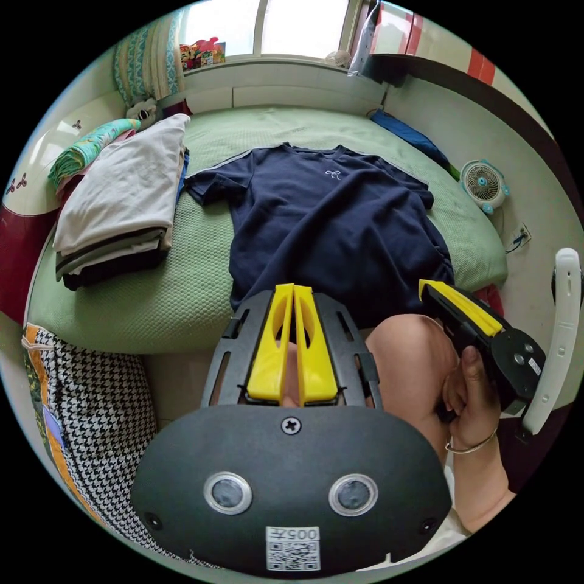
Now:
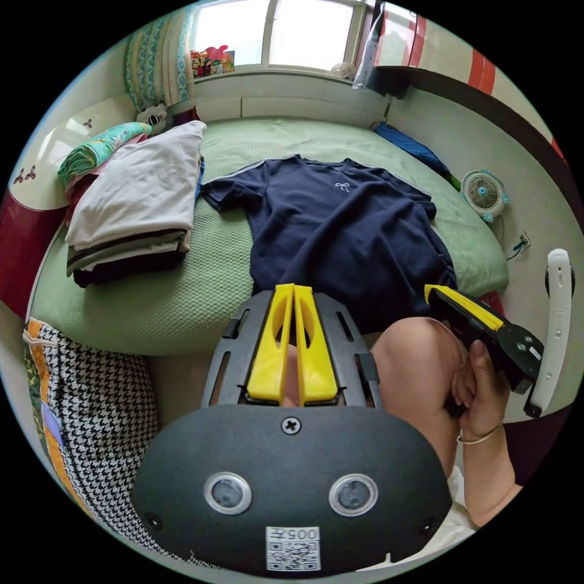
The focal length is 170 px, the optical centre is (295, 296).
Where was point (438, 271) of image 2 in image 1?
[434, 265]
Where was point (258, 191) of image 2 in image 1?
[242, 182]
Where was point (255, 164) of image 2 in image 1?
[242, 154]
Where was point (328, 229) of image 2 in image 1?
[314, 220]
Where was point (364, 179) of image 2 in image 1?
[357, 166]
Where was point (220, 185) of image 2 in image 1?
[204, 178]
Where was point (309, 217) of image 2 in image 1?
[295, 207]
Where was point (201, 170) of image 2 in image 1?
[185, 163]
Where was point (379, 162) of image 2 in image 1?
[374, 149]
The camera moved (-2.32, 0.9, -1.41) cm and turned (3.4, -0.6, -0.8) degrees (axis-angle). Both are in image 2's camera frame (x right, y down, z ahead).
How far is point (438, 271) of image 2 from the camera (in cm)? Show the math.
In image 1: (434, 265)
Lens distortion: too large to triangulate
Depth by eye ~ 27.8 cm
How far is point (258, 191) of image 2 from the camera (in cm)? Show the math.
In image 1: (242, 182)
Lens distortion: too large to triangulate
Depth by eye ~ 33.8 cm
